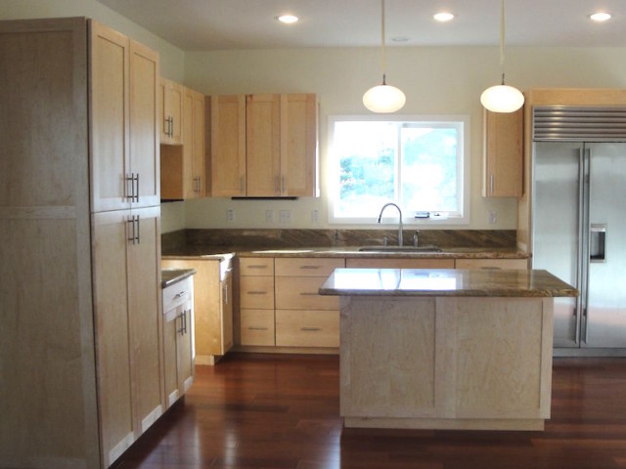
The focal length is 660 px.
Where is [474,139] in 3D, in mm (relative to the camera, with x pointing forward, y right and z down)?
(5581, 1388, -818)

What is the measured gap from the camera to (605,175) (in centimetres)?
497

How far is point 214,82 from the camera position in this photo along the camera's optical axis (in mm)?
5806

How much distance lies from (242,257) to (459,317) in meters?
2.22

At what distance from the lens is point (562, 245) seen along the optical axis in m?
5.04

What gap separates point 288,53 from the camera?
5700mm

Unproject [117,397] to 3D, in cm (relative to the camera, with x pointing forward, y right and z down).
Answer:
(324, -94, 79)

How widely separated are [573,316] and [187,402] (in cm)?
299

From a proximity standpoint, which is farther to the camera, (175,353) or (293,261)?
(293,261)

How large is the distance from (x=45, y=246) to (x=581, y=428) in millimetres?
2967

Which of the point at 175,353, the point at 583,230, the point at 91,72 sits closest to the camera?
the point at 91,72

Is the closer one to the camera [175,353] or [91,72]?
[91,72]

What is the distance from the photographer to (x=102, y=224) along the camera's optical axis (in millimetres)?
3057

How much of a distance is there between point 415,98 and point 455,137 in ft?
1.60

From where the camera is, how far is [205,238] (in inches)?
233

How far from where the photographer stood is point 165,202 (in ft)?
17.7

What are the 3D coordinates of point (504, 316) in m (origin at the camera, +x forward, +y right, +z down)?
(3.51, 1.03, 0.44)

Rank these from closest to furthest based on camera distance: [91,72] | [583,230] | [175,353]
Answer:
[91,72] → [175,353] → [583,230]

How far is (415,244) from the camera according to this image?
18.2ft

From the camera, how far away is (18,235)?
302cm

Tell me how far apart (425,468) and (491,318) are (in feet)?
2.85

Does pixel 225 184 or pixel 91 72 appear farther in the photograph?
pixel 225 184

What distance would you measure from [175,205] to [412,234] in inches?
81.1
